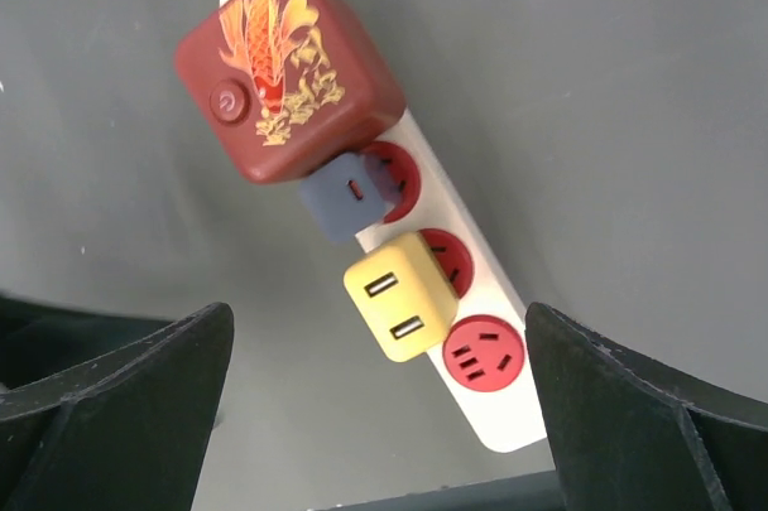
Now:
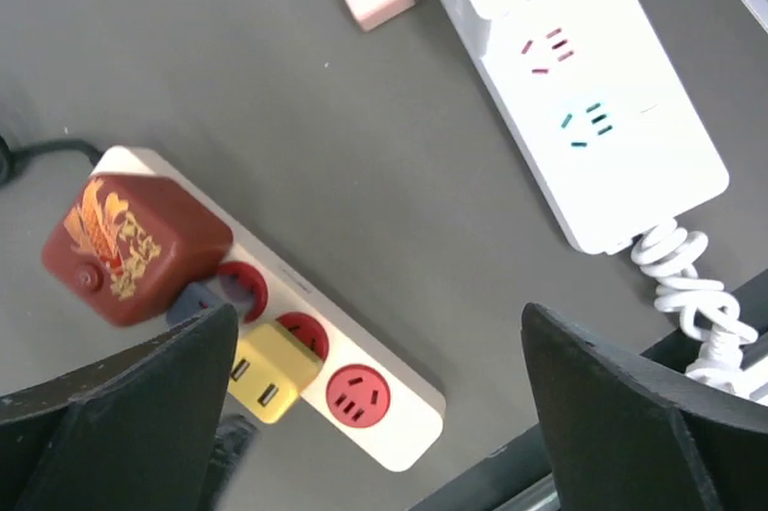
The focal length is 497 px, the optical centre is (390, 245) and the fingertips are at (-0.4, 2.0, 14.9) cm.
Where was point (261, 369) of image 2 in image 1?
[410, 292]
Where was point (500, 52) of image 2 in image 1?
out of view
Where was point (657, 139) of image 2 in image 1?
out of view
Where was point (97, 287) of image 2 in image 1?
[239, 119]
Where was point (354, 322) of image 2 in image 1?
[499, 265]
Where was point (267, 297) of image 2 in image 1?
[416, 200]
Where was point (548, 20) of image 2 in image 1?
out of view
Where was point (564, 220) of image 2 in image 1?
out of view
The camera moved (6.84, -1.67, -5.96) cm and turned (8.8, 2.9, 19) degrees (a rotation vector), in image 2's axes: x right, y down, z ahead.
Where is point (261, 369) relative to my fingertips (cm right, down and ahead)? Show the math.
In image 1: (410, 292)
Lens distortion: small
With the camera's turn undone = (410, 292) rotated by (-8.8, -2.9, -19) degrees = (413, 364)
Disparity in x = 413 - 261 = 152 px
Pixels from centre = 413 - 390 = 23 px
Depth = (focal length * move right - pixels from centre * move ahead) / disparity = (497 * 6.84 - 23 * (-5.96)) / 152 = (3399.48 - (-137.08)) / 152 = 3536.56 / 152 = 23.3 cm
Right of the camera = (x - centre x) * depth / focal length = (261 - 390) * 23.3 / 497 = -6.0 cm
Down from the camera = (y - centre y) * depth / focal length = (369 - 245) * 23.3 / 497 = 5.8 cm
Offset = (right, down, depth) - fingertips = (-6.0, 5.8, 23.3) - (-0.4, 2.0, 14.9) = (-5.6, 3.8, 8.4) cm
Between the fingers? no
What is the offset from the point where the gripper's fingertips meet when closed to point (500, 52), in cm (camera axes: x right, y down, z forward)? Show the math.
In image 1: out of view, so can't triangulate
Depth ≈ 25.0 cm
Right of the camera = (x - centre x) * depth / focal length = (500 - 390) * 25.0 / 497 = 5.5 cm
Down from the camera = (y - centre y) * depth / focal length = (52 - 245) * 25.0 / 497 = -9.7 cm
Offset = (right, down, depth) - fingertips = (5.5, -9.7, 25.0) - (-0.4, 2.0, 14.9) = (5.9, -11.7, 10.1) cm
Between the fingers? no
